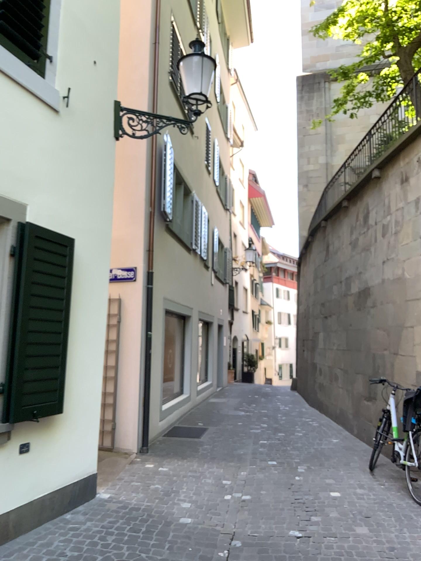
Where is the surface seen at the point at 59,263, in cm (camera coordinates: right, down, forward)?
(-129, -13, 399)

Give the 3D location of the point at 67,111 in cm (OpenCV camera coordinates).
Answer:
(-132, -154, 434)

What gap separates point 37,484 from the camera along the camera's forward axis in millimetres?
3850

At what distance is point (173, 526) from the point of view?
398cm

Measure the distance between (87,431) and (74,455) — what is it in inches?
10.9

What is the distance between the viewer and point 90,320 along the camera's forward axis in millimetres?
4594

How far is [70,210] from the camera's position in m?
4.36

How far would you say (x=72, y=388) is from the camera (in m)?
4.34

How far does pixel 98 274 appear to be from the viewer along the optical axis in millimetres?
4789

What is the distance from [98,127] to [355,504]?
4531 mm

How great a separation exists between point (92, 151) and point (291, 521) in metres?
3.97

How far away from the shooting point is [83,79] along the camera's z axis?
181 inches

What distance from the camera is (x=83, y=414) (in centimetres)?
450

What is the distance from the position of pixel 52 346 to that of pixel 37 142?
170 centimetres

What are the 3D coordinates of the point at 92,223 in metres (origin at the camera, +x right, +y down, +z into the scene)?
(-1.20, -0.56, 4.73)

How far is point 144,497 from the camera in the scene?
4.61m
